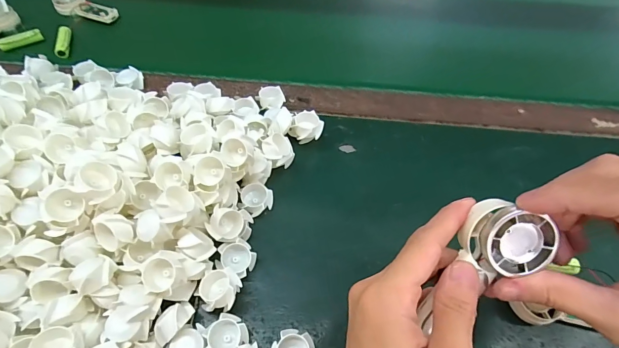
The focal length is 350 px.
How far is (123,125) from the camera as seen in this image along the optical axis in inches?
13.07

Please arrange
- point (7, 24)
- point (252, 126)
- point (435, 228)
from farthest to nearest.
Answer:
point (7, 24)
point (252, 126)
point (435, 228)

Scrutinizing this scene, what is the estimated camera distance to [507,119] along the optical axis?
40.5cm

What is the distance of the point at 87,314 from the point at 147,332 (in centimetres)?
4.9

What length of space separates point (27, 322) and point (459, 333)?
29.4 centimetres

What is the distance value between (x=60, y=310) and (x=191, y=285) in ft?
0.29

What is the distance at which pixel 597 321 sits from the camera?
0.563 feet

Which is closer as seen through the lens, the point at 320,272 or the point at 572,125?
the point at 320,272

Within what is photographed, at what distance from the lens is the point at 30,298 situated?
26.1 centimetres

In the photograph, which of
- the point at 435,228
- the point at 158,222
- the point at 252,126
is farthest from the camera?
the point at 252,126

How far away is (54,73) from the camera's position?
0.40m

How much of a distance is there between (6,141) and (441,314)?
0.33 metres

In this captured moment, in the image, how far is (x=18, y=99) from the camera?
1.017 ft

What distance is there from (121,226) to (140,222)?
13mm

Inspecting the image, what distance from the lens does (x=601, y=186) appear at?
0.512 ft

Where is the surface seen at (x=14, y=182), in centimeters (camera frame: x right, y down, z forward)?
(-22.8, 0.7, 27.2)

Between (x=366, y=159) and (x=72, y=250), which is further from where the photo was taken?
(x=366, y=159)

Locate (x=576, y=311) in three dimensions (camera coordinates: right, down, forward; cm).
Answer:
(13.4, 6.9, 17.6)

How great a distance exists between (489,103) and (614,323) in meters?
0.30

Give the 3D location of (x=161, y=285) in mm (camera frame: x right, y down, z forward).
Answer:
(-113, 86, 269)

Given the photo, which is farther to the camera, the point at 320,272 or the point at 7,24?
the point at 7,24

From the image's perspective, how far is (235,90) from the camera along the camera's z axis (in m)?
0.42

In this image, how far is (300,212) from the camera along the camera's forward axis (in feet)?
1.12
